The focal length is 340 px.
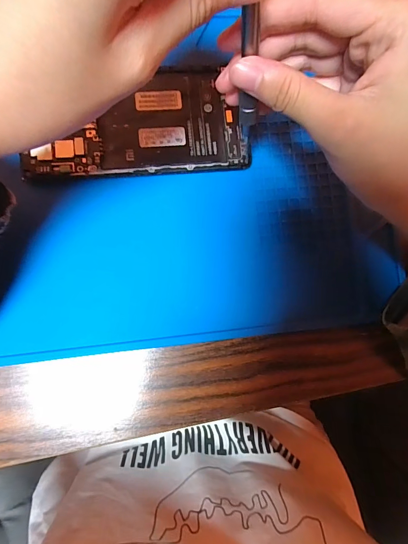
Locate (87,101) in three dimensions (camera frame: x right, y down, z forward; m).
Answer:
(-0.038, -0.055, 0.109)

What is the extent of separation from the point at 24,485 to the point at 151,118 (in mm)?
466

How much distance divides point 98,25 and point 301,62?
0.114 meters

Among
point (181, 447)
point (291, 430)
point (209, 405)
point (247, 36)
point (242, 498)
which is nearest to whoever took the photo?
point (247, 36)

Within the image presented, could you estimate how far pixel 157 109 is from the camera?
226mm

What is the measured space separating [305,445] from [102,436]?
31.6cm

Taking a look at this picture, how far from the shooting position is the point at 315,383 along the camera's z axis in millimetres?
228

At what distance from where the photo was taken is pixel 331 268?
235 mm

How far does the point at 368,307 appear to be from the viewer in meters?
0.233

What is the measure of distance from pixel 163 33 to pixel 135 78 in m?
0.018

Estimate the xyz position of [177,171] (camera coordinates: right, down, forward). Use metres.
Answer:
(-0.018, -0.067, 0.223)

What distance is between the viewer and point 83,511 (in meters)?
0.299

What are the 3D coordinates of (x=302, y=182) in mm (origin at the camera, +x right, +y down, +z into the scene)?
(68, -62, 234)

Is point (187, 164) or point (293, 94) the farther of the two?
point (187, 164)

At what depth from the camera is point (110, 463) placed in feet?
1.239

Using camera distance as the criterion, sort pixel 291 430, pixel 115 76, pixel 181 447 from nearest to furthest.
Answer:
pixel 115 76 < pixel 181 447 < pixel 291 430

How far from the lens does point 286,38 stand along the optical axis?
0.504 feet

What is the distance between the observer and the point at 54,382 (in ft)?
0.701

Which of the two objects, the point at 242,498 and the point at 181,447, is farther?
the point at 181,447

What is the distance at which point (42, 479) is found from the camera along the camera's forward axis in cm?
41.0

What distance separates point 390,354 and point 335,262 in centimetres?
7.1

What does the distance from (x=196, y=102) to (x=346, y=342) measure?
0.634 ft

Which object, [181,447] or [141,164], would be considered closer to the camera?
[141,164]
